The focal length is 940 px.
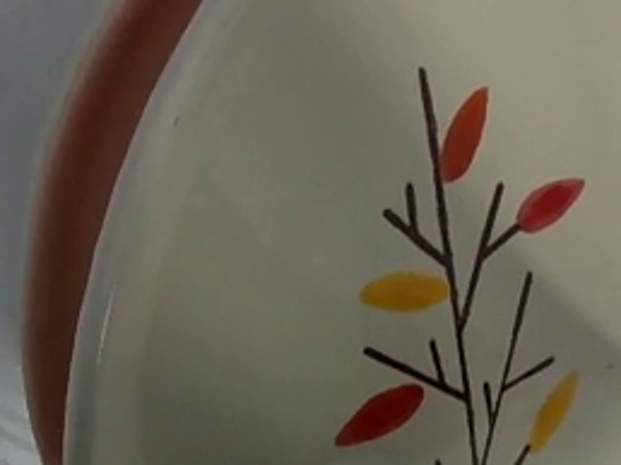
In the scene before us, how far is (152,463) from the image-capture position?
0.115 metres

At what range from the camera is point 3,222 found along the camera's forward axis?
6.96 inches

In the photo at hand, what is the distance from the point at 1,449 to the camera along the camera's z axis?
18.5 centimetres

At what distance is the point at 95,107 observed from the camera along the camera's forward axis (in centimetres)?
16.9

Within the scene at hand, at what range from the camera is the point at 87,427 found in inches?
4.43
